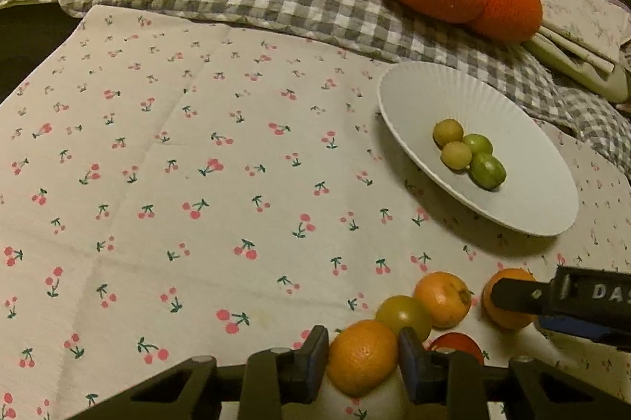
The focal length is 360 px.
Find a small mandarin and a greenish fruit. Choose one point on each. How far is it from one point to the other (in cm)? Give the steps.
Small mandarin: at (362, 356), depth ≈ 15.1 cm
Greenish fruit: at (403, 318), depth ≈ 19.3 cm
Difference in the image plane ≈ 2.4 cm
Depth difference = 19.3 − 15.1 = 4.2 cm
Total distance = √(difference in the image plane² + depth difference²) = √(2.4² + 4.2²) = 4.8 cm
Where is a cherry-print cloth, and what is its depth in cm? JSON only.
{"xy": [176, 197], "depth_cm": 20.7}
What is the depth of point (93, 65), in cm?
23.6
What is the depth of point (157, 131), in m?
0.226
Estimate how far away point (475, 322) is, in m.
0.236
